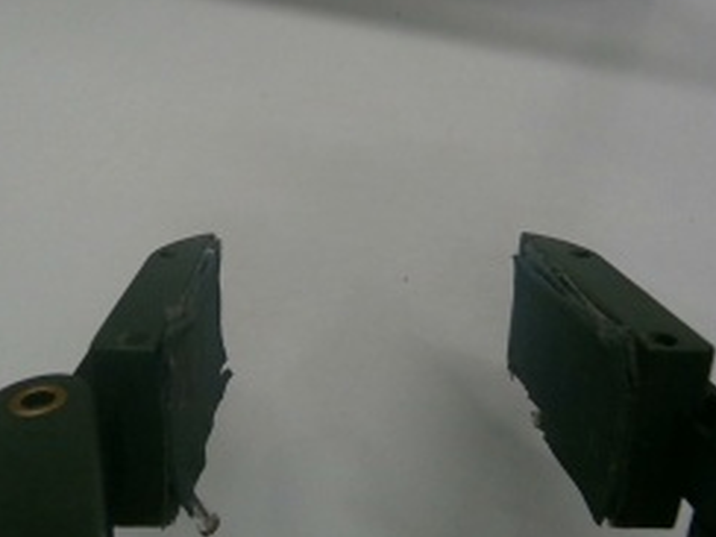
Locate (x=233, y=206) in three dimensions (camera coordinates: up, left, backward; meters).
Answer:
(0.015, 0.030, -0.150)

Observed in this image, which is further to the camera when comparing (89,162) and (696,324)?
(89,162)

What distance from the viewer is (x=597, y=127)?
15.9 cm

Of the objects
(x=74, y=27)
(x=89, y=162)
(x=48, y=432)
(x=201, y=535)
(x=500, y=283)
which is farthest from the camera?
(x=74, y=27)

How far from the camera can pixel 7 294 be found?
0.456ft

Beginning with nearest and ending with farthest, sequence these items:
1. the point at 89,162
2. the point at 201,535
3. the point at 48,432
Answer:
the point at 48,432, the point at 201,535, the point at 89,162

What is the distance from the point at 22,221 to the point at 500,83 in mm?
126

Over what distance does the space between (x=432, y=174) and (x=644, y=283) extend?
0.168 ft

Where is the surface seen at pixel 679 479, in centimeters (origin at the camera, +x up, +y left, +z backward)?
(-2.3, -3.5, -7.3)

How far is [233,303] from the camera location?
0.447ft

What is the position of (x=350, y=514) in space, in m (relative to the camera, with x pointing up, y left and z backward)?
(-0.043, 0.002, -0.113)

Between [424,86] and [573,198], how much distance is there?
0.050 meters

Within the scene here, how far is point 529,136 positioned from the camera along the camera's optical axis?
0.521ft

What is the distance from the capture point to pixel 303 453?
11.9 centimetres

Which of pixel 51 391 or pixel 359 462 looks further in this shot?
pixel 359 462

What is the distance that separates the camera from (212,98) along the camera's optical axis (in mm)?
171

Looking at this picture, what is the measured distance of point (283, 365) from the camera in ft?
0.420

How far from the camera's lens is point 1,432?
0.060m

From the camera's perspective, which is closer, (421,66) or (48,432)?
(48,432)

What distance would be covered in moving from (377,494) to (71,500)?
0.232 ft

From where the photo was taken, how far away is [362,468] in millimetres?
117

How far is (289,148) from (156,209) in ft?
0.118
